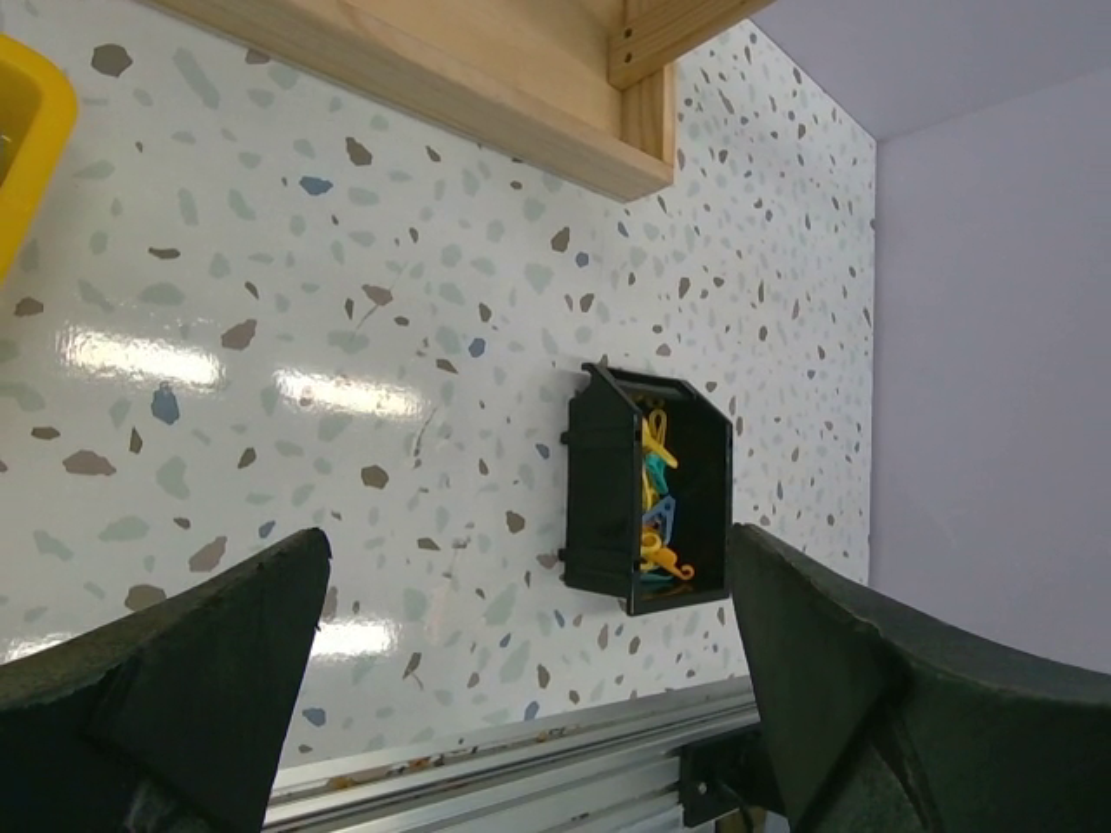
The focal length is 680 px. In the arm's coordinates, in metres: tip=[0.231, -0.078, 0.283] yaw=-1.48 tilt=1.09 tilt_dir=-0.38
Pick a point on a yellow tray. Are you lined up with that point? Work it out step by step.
Yellow tray: at (37, 94)
Where the gripper would land, going straight down: (197, 495)
Gap right in the picture: about -0.079 m
Gap up in the picture: about 0.161 m
Picture right, in the arm's axes = (cos(yaw), sin(yaw)) = (cos(-1.48), sin(-1.48)) = (0.091, -0.996)
Picture up, in the arm's axes = (-sin(yaw), cos(yaw)) = (0.996, 0.091)
Move = gap right * picture right + gap up * picture up = -0.079 * (0.091, -0.996) + 0.161 * (0.996, 0.091) = (0.153, 0.093) m
Goal = tip + move = (0.231, -0.078) + (0.153, 0.093) = (0.384, 0.015) m
Length of the move = sqrt(0.153^2 + 0.093^2) = 0.179 m
Lined up (within 0.02 m)? 0.179 >= 0.02, so no
